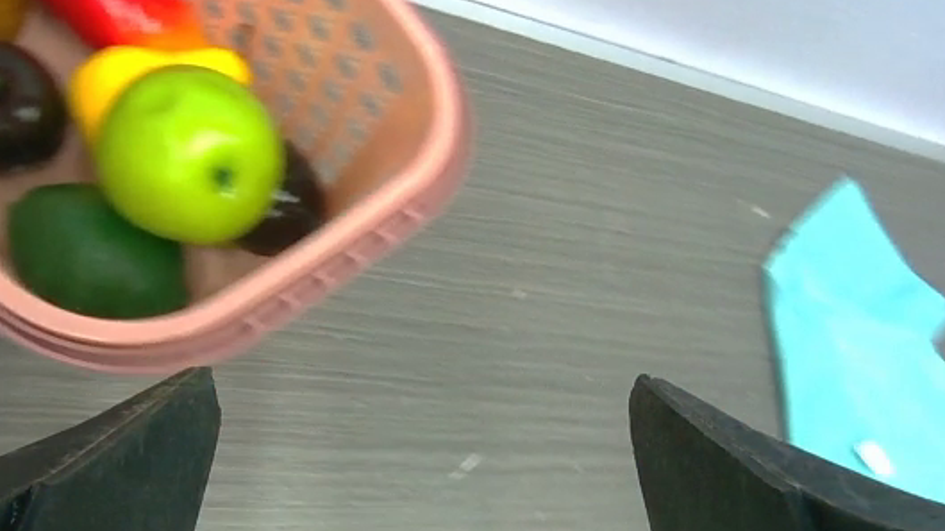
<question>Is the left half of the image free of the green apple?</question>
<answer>no</answer>
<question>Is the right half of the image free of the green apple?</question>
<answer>yes</answer>
